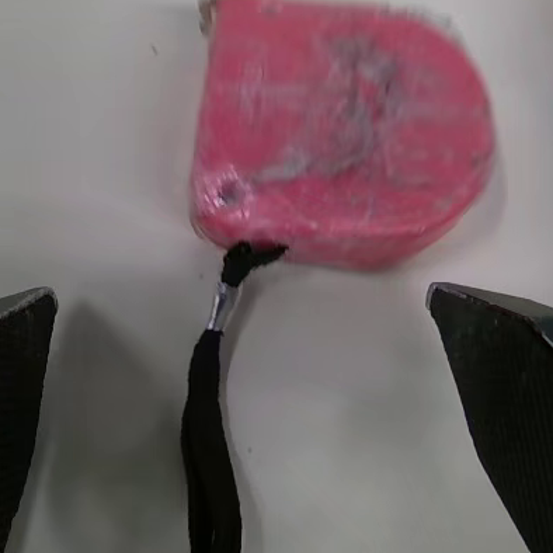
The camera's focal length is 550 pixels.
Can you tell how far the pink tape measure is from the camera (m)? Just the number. 0.105
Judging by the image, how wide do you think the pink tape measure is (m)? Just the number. 0.057
